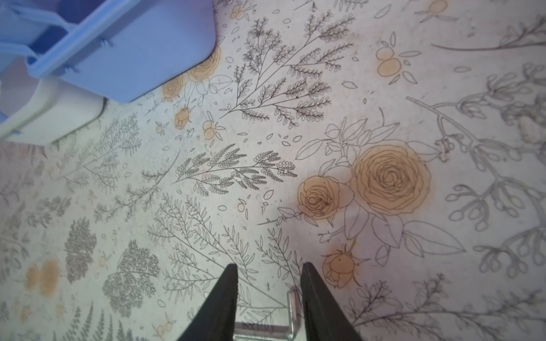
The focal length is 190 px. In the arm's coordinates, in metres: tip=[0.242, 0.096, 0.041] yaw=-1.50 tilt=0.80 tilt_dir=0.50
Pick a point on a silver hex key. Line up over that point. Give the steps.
Silver hex key: at (290, 310)
Going straight down, the gripper lands at: (287, 261)
Gap right in the picture ≈ 0.001 m
Gap up in the picture ≈ -0.027 m
Picture right, in the arm's axes = (cos(yaw), sin(yaw)) = (cos(-1.50), sin(-1.50)) = (0.071, -0.997)
Picture up, in the arm's axes = (-sin(yaw), cos(yaw)) = (0.997, 0.071)
Move = gap right * picture right + gap up * picture up = 0.001 * (0.071, -0.997) + (-0.027) * (0.997, 0.071) = (-0.027, -0.003) m
Target = tip + move = (0.242, 0.096) + (-0.027, -0.003) = (0.215, 0.093) m
Length of the move = sqrt((-0.027)^2 + (-0.003)^2) = 0.027 m
Lined up to begin with (within 0.02 m)? 0.027 >= 0.02, so no
